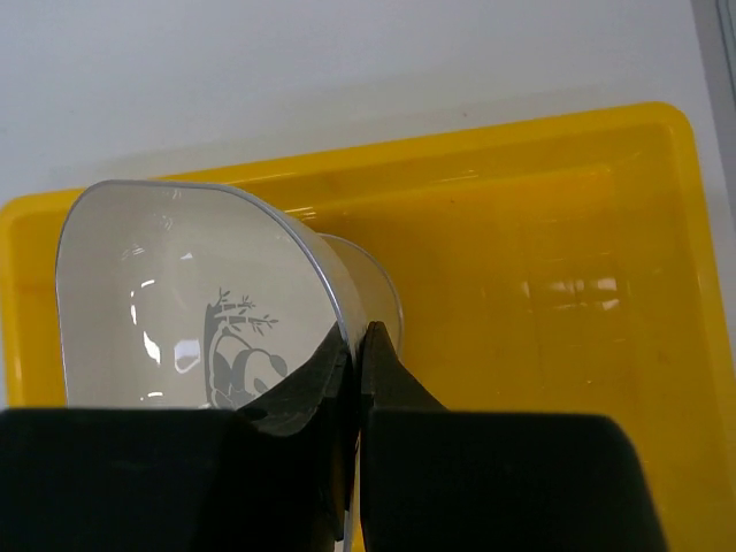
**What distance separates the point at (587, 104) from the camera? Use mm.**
The point at (587, 104) is at a depth of 287 mm.

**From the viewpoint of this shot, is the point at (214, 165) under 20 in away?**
Yes

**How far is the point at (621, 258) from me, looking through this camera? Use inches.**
The point at (621, 258) sits 11.0 in from the camera.

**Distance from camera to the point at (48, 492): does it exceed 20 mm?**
Yes

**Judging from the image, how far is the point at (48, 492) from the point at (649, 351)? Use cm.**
In the real scene, the point at (48, 492) and the point at (649, 351) are separated by 30.3 cm, point to point.

